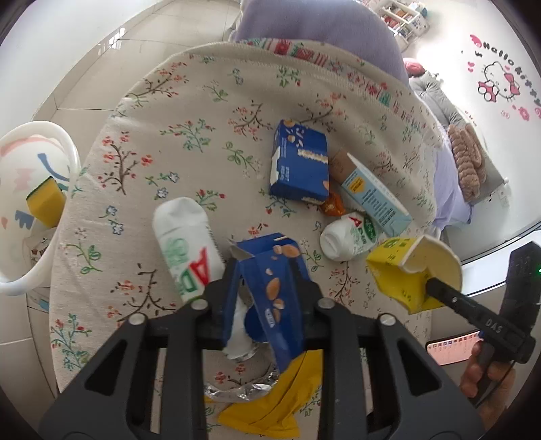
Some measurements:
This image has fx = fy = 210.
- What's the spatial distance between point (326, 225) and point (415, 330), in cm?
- 29.0 cm
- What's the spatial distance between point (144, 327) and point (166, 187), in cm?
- 12.1 cm
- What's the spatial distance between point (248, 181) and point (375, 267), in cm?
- 14.3 cm
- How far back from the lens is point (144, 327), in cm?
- 6.1 cm
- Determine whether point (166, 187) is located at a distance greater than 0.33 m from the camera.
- No
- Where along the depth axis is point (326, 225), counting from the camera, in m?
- 0.230 m
